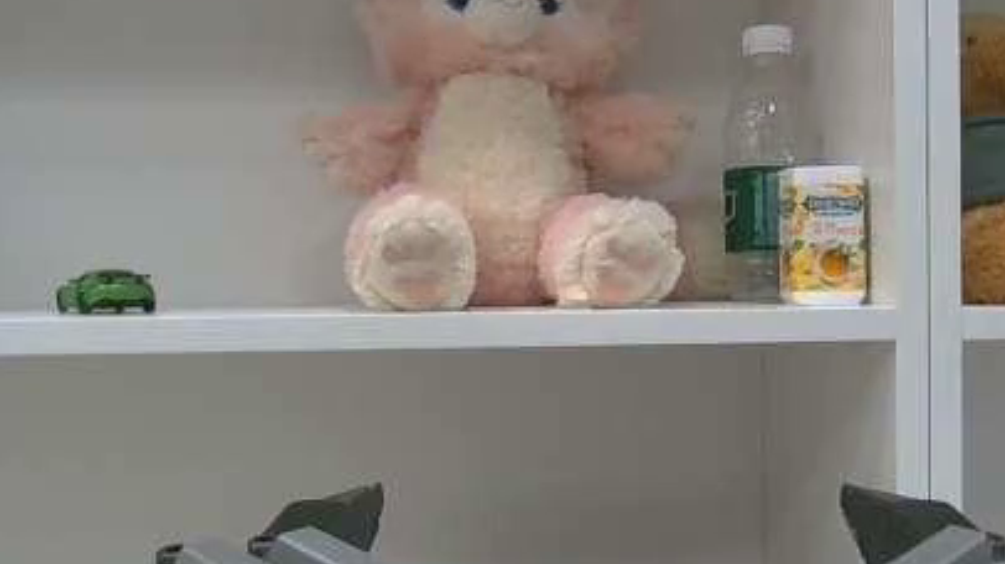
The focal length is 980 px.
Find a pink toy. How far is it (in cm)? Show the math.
Pixel: (506, 33)
Edge pixels: (352, 110), (679, 110)
Apparent span = 679 - 352 = 327 px
Actual span ~ 20.9 cm
Distance = focal length * actual span / apparent span = 980 * 20.9 / 327 = 62.6 cm
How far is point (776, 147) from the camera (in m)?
0.616
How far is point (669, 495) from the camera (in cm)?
75.6
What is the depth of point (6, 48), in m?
0.702
